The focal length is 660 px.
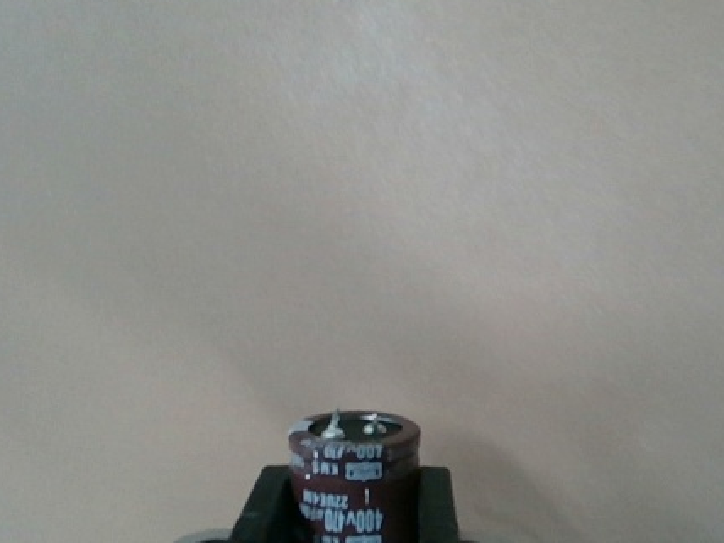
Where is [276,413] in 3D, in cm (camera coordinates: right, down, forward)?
(-3.0, 5.0, 23.2)

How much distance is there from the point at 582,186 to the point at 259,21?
12.6 centimetres

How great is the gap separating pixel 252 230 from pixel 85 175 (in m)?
0.074

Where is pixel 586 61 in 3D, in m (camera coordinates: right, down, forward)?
(0.070, -0.065, 0.201)

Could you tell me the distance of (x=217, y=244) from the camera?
239 mm

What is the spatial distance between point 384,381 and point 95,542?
5.25 inches

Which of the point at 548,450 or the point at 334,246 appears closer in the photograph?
the point at 548,450

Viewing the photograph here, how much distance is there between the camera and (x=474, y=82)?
0.212 metres

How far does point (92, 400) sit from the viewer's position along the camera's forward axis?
0.254 meters

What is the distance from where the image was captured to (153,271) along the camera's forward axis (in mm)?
246

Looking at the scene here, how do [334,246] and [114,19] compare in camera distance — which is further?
[114,19]

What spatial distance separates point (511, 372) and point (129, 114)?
168 mm

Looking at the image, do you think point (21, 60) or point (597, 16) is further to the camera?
point (21, 60)

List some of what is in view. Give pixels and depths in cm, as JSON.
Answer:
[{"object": "electrolytic capacitor", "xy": [349, 459], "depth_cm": 13.7}]

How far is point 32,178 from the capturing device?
263 millimetres

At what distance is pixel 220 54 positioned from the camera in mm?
239

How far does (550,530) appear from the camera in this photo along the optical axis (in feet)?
0.670

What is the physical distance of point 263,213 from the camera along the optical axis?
0.766 feet
